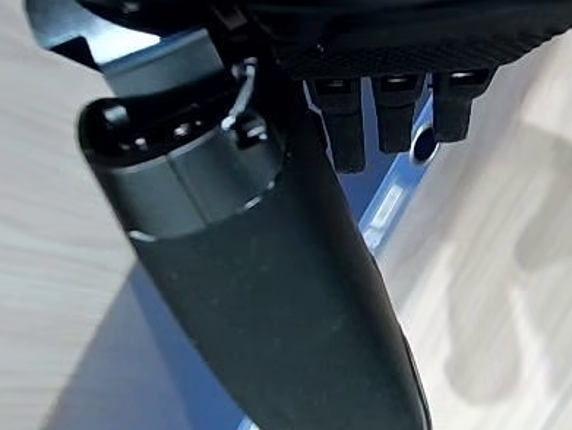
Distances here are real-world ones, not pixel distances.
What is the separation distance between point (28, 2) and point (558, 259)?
0.207 m

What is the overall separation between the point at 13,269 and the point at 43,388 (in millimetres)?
104

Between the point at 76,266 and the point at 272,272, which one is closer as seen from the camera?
the point at 272,272

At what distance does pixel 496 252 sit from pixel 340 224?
16.6 centimetres

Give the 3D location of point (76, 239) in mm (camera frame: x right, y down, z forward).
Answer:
(-147, 16, 337)

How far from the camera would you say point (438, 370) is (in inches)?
8.50

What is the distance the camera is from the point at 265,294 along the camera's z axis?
0.226 ft

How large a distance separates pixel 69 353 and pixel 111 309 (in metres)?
0.043

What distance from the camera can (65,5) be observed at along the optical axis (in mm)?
57

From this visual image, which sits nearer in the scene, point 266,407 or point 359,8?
point 359,8

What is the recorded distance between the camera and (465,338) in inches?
8.26

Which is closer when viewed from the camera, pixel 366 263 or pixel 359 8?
pixel 359 8

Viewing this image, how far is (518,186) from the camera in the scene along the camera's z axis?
8.17 inches

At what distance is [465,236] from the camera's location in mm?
221

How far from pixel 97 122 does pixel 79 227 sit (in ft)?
0.974

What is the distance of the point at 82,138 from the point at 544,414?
201mm

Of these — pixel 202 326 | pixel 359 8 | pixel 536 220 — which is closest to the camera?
pixel 359 8

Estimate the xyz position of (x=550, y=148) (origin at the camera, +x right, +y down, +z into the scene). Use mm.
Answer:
(129, -32, 200)

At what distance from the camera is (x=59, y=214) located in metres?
0.324

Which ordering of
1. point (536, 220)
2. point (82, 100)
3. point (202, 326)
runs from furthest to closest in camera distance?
point (82, 100) → point (536, 220) → point (202, 326)

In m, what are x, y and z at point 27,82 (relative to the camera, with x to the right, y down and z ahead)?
(-0.156, -0.081, 0.286)

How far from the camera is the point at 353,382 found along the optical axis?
0.273 ft

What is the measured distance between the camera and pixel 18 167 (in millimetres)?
301
